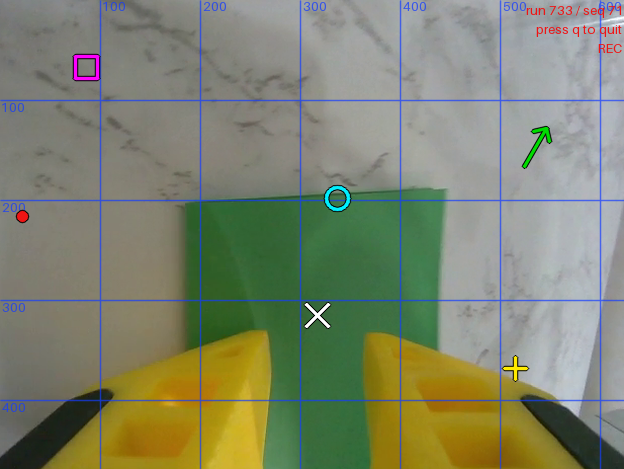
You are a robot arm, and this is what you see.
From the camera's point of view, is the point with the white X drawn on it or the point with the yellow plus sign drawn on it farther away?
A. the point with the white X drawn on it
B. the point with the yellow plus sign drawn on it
B.
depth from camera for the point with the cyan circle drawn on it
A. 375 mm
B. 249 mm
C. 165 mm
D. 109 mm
D.
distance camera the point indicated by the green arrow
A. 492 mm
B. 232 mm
B.
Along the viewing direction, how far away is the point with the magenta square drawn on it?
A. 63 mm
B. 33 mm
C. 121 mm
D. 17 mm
A.
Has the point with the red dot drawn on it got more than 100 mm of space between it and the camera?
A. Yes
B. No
B.
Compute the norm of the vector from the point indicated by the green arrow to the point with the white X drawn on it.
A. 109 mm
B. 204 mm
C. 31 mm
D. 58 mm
B.
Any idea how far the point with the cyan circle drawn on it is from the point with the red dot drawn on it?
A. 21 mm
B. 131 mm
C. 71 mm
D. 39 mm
C.
